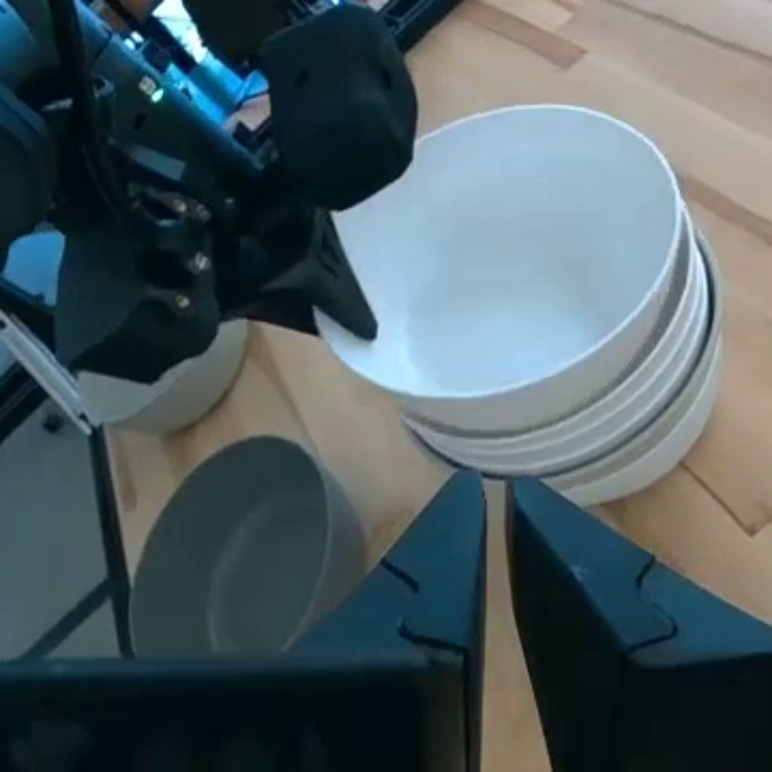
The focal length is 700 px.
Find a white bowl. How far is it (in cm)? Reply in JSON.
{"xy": [511, 247], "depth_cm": 34.2}
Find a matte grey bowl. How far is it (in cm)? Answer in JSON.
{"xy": [254, 558], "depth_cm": 47.7}
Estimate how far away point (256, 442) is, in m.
0.449
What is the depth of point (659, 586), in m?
0.070
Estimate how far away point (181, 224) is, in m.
0.225
